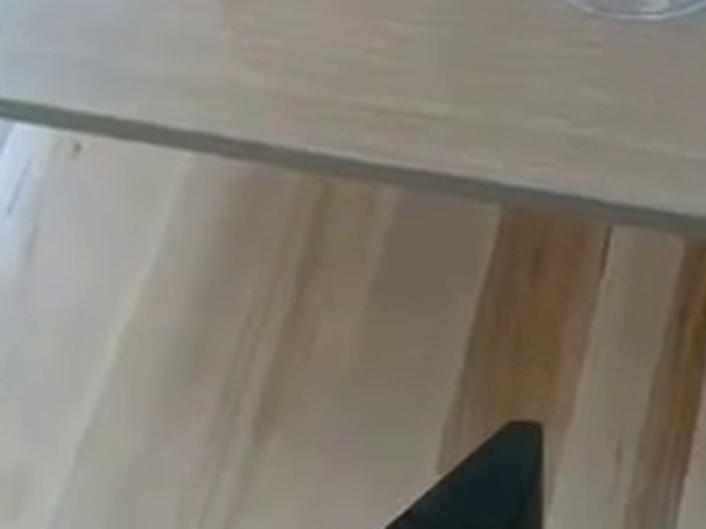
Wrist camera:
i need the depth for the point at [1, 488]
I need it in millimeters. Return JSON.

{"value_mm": 392}

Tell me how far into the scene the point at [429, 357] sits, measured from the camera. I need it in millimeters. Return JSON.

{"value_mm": 365}

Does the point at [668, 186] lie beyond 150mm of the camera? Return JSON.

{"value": true}

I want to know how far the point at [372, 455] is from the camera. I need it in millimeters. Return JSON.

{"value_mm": 356}

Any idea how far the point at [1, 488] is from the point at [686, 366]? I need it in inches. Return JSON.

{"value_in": 10.2}

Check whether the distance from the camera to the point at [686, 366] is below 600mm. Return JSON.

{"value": true}

